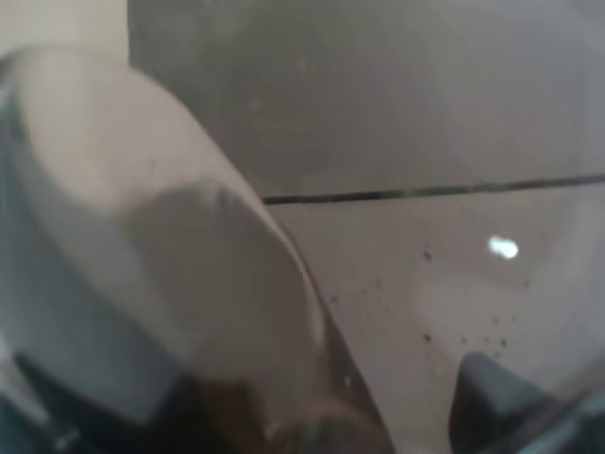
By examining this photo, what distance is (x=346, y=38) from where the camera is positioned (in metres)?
0.330

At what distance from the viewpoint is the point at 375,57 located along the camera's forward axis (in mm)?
329

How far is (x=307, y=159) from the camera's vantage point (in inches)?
13.69

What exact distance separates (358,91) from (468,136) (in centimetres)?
6.8

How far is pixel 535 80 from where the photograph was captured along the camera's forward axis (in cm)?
30.1

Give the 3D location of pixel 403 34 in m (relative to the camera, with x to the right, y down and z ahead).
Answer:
(0.058, -0.110, 0.322)

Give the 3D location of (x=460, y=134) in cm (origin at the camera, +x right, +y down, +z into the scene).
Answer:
(9.0, -5.4, 32.1)

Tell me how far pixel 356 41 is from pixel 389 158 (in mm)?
70

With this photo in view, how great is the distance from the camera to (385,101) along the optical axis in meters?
0.332

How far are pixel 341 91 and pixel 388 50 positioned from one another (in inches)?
1.35

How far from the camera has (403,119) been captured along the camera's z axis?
0.330 meters

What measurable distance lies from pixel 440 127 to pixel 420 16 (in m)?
0.061

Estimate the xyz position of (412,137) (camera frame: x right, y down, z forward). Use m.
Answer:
(0.065, -0.054, 0.331)

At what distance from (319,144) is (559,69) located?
135 mm

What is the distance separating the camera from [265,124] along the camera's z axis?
34.2cm

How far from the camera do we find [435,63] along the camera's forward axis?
0.318 meters

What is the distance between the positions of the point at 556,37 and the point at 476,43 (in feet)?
0.128

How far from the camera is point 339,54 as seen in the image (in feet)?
1.088
